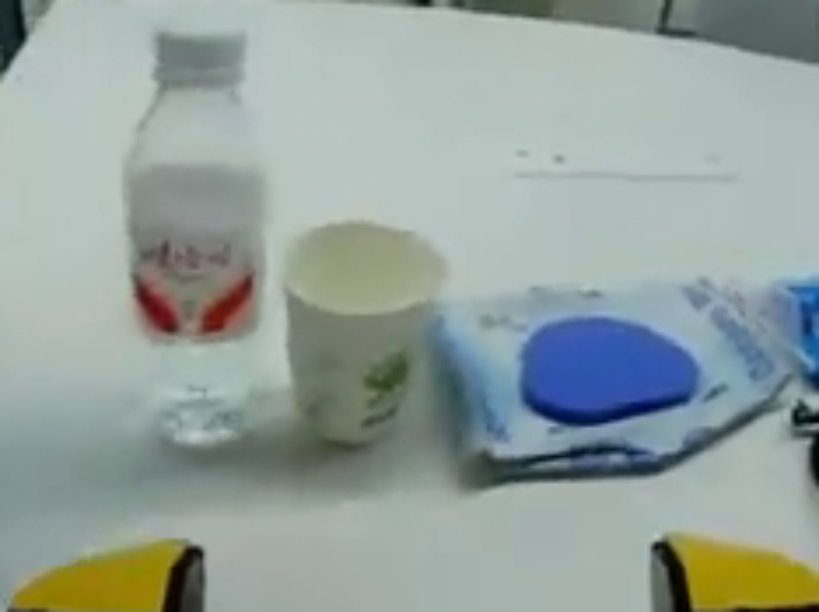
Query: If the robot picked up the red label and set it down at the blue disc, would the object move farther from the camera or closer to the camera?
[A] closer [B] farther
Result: [B]
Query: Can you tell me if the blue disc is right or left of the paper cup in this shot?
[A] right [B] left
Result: [A]
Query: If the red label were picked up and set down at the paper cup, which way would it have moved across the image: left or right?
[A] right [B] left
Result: [A]
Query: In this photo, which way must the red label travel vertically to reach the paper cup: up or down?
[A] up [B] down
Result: [B]
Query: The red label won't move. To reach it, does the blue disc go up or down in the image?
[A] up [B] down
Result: [A]
